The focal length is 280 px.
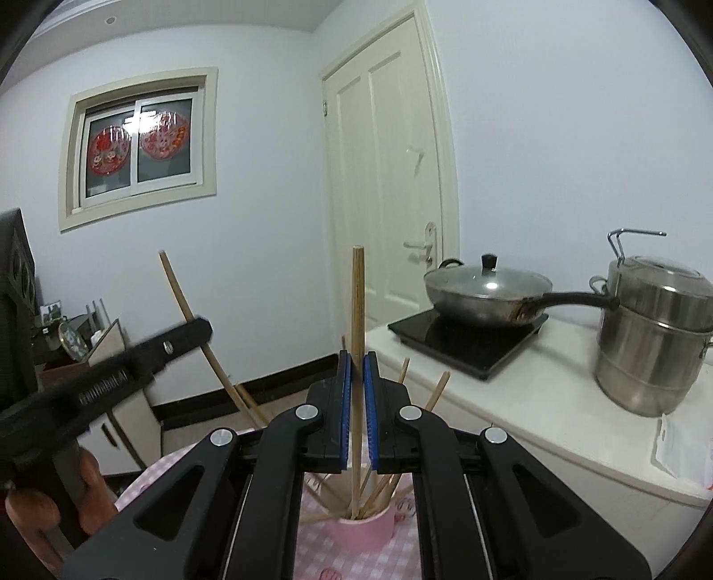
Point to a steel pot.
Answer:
(655, 339)

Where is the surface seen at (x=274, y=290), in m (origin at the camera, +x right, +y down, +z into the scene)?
(-0.490, -0.005, 1.635)

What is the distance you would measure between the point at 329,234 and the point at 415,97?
3.294ft

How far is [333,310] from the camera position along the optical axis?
6.135 ft

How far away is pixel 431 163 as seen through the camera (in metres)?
0.935

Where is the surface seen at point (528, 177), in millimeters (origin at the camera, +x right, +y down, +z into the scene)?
(507, -333, 643)

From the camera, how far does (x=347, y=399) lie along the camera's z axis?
88 millimetres

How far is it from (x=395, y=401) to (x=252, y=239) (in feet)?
5.181

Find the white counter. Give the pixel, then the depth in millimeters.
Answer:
(557, 402), 347 millimeters

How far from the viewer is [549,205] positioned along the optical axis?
61.2 centimetres

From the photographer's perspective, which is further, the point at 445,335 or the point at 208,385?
the point at 208,385

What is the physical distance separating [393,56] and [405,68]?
128 millimetres

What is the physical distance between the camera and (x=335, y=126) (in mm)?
1416

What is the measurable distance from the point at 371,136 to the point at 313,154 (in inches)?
21.10

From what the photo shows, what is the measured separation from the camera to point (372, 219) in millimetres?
1326

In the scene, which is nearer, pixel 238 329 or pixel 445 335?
pixel 445 335

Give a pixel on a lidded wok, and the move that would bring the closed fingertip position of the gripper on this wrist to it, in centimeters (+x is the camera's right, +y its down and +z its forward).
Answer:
(486, 290), offset (26.2, -3.8, 38.1)

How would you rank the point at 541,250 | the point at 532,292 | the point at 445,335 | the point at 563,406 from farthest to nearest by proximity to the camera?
the point at 541,250 > the point at 445,335 > the point at 532,292 > the point at 563,406

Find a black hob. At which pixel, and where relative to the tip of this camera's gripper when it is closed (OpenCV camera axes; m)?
[468,339], offset (0.235, 0.064, 0.409)

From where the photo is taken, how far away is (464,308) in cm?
52.5

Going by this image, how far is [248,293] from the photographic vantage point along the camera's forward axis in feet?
5.093

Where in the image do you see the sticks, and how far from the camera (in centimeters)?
[374, 495], 20.9 centimeters
